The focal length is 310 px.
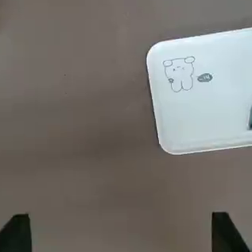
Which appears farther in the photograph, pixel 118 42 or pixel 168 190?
pixel 168 190

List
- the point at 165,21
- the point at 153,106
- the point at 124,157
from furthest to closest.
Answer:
the point at 124,157
the point at 153,106
the point at 165,21

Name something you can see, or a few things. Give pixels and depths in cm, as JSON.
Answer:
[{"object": "cream tray", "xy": [219, 102], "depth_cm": 58.1}]

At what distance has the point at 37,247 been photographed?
2.359 ft

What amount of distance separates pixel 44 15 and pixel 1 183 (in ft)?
1.221

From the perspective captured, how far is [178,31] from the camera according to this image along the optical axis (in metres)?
0.557

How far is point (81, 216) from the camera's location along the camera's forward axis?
684 millimetres

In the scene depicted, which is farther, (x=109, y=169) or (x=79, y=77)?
(x=109, y=169)

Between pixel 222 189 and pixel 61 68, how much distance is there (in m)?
0.404

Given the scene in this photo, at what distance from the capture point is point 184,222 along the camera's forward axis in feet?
2.151

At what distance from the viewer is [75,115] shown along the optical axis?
626mm

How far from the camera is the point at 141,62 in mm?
581

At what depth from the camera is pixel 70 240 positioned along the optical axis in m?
0.703

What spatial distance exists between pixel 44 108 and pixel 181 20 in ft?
1.055

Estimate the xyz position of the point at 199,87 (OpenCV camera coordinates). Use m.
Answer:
(0.141, -0.074, 0.578)

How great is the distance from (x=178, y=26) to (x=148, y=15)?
0.060 meters

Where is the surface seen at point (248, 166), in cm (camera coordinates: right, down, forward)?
(24.4, 8.1, 60.6)

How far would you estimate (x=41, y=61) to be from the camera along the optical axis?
607mm
